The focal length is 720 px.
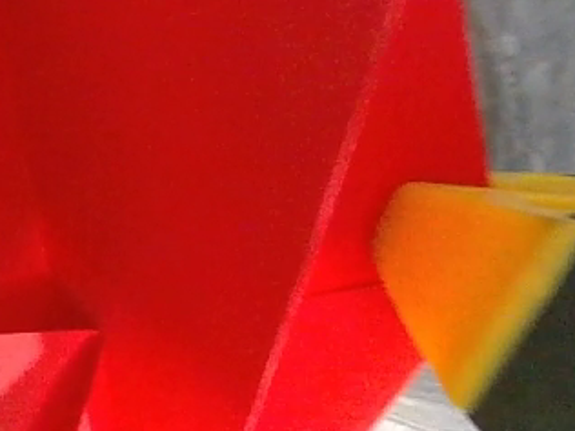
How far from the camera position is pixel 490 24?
17.3cm

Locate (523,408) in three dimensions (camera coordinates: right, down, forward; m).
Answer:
(0.036, 0.030, 0.112)

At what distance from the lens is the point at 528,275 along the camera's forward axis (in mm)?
110

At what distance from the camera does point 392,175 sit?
5.31 inches

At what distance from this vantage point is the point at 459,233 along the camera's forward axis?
122mm

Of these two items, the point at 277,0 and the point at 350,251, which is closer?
the point at 277,0

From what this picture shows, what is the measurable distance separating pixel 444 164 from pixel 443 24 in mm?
24

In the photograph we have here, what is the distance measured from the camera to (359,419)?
0.474ft

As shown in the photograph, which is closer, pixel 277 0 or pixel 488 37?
pixel 277 0

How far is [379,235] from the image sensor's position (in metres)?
0.138

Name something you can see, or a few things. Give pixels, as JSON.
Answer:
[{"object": "plane", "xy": [126, 308]}]

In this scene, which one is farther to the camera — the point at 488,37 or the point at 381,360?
the point at 488,37

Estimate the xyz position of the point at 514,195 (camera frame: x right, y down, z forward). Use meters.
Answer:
(0.038, -0.003, 0.127)

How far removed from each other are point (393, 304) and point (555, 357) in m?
0.038

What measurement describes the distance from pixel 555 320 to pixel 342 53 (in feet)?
0.177

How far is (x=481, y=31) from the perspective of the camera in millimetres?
172

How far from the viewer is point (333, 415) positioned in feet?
0.464

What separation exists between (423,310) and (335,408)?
30mm
